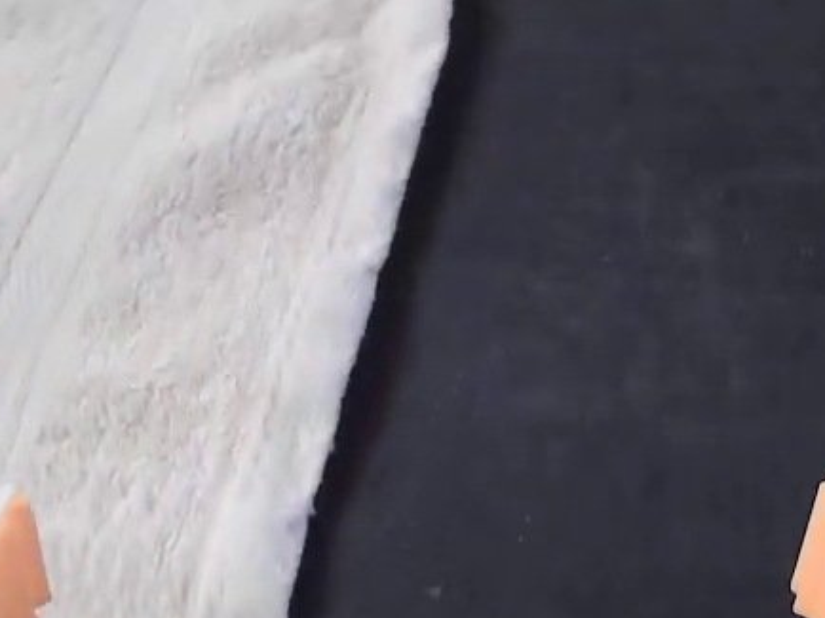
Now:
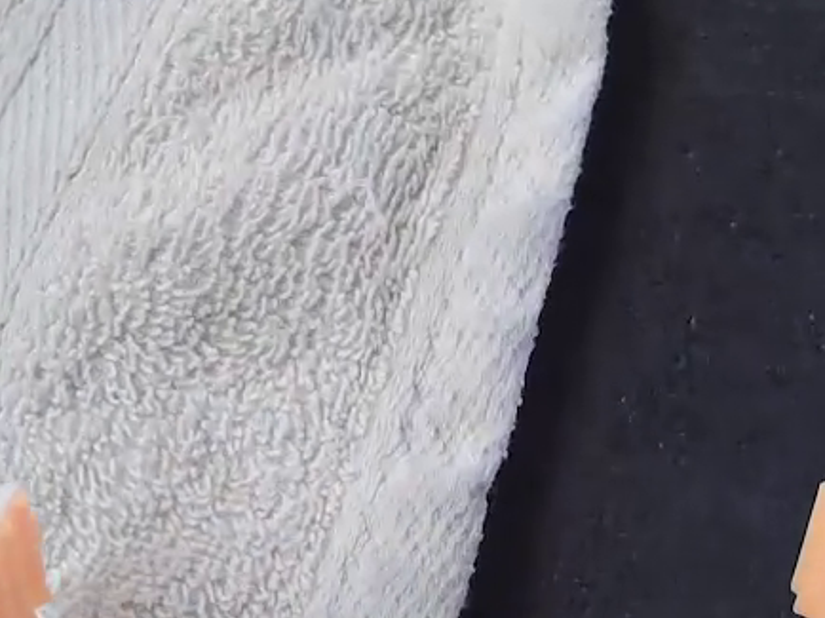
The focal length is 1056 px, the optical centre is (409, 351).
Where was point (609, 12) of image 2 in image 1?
[451, 15]
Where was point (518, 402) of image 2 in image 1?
[395, 225]
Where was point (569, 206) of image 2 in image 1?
[426, 121]
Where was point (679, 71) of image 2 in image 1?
[502, 44]
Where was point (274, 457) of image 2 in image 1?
[258, 264]
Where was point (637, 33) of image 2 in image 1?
[477, 25]
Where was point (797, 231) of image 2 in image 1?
[574, 128]
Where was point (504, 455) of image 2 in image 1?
[387, 253]
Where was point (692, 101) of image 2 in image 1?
[509, 61]
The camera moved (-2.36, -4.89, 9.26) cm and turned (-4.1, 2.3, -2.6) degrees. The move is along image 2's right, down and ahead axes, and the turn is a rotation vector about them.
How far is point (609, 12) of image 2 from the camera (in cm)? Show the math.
Match in image 1: (451, 15)
Lens distortion: too large to triangulate
Estimated depth: about 14.3 cm
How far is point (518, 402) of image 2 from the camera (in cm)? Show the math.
Match in image 1: (395, 225)
Lens distortion: small
Corrected for the turn = (395, 225) rotated by (4.1, -2.3, 2.6) degrees = (360, 146)
Parallax in y = 146 - 402 = -256 px
Pixels from centre = 146 - 351 = -205 px
Depth = (focal length * move down - pixels from centre * move ahead) / parallax = (1056 * (-4.89) - (-205) * 9.26) / (-256) = (-5163.84 - (-1898.3)) / (-256) = -3265.54 / (-256) = 12.8 cm
